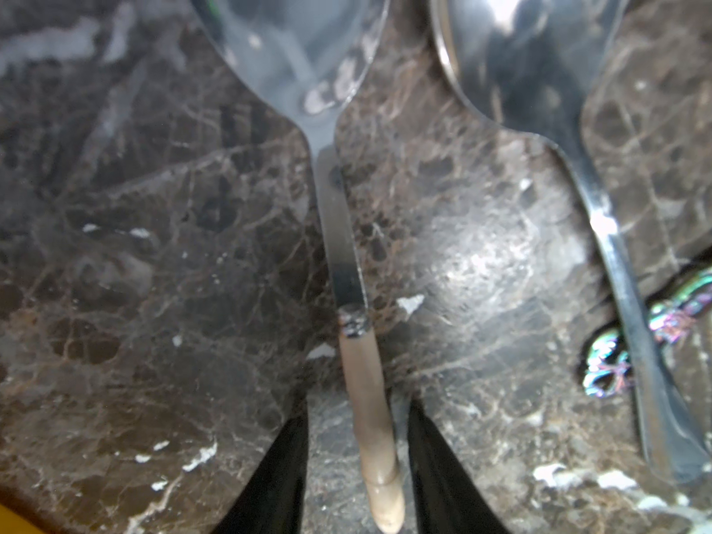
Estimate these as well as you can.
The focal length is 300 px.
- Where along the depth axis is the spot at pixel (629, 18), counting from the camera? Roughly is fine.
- 6 centimetres
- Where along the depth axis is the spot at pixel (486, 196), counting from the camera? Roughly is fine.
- 7 centimetres
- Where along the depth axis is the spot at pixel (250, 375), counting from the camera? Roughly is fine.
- 9 centimetres
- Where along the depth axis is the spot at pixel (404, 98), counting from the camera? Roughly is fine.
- 6 centimetres
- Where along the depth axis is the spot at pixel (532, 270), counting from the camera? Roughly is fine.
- 8 centimetres
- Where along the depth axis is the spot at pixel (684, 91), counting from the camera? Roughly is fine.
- 6 centimetres
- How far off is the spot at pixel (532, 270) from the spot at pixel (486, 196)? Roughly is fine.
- 2 centimetres
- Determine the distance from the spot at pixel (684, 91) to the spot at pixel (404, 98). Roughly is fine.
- 6 centimetres
